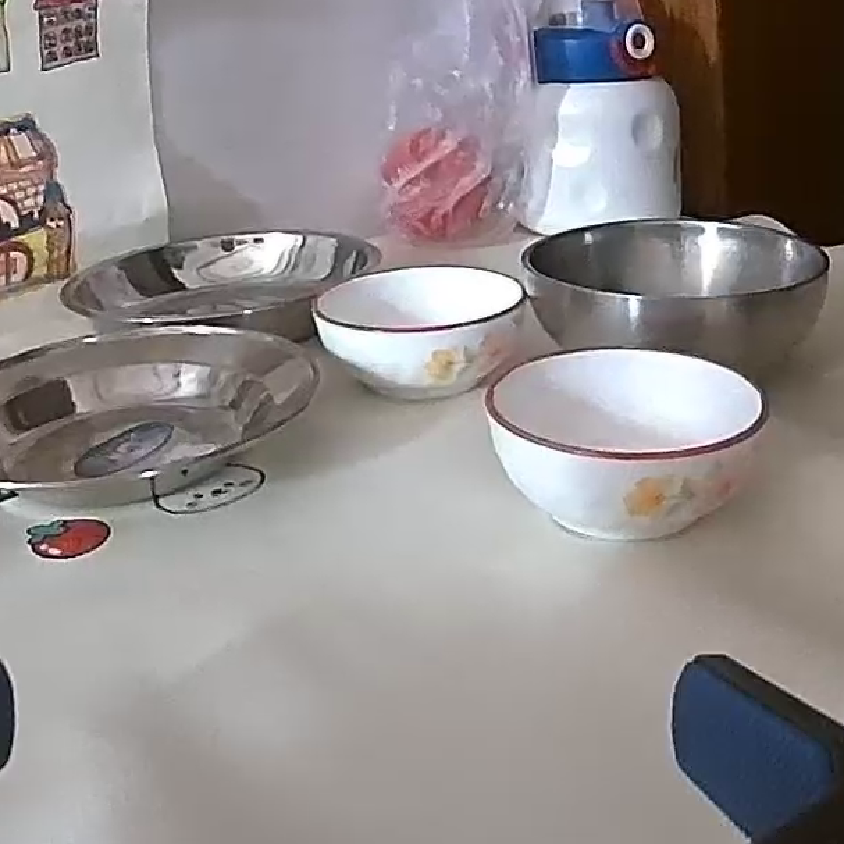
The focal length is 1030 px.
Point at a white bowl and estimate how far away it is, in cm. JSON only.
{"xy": [651, 479], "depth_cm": 27.9}
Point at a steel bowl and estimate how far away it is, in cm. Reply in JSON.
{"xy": [110, 416], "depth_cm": 43.8}
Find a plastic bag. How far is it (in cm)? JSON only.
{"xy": [451, 171], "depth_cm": 63.3}
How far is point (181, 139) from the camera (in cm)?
61.7
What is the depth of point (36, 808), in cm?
22.1
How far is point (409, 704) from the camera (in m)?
0.247
